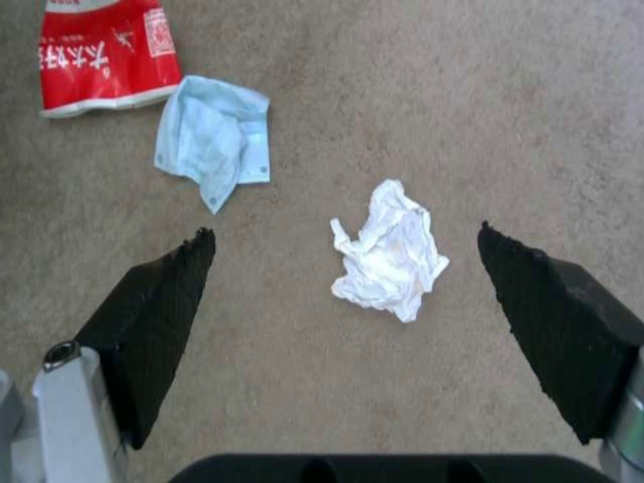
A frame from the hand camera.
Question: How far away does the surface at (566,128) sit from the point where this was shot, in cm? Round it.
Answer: 36 centimetres

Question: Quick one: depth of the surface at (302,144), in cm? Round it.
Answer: 37 centimetres

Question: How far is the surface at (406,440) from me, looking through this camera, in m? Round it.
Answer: 0.31 metres

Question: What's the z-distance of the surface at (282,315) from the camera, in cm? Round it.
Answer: 34 centimetres

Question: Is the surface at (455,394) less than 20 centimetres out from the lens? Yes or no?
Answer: No

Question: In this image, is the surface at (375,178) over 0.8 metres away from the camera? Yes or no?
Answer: No

